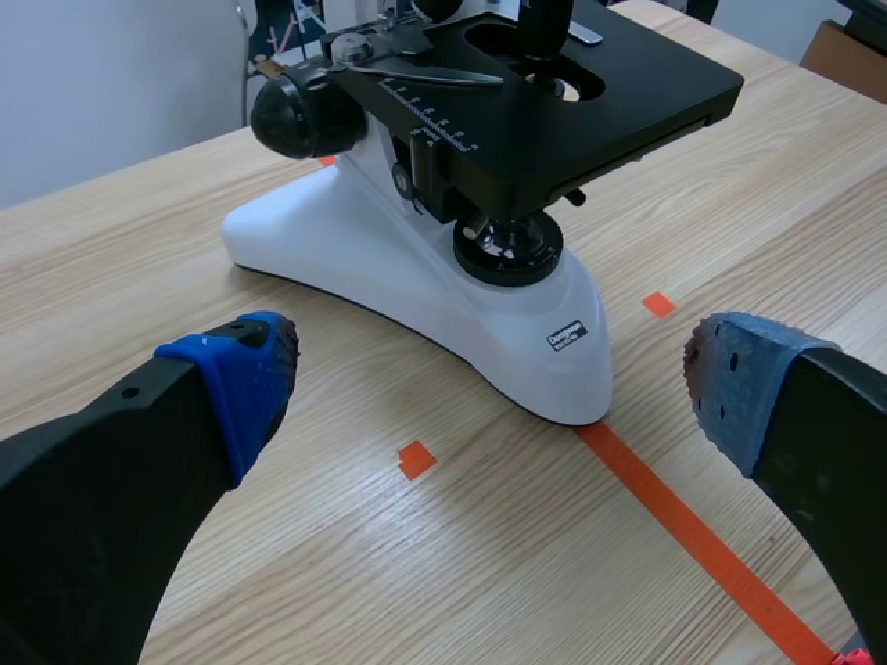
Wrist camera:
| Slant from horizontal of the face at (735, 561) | 0 degrees |
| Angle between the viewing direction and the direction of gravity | 38 degrees |
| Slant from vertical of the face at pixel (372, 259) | 54 degrees |
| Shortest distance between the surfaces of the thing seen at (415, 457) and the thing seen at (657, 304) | 19.7 centimetres |
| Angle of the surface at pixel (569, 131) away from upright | 88 degrees |
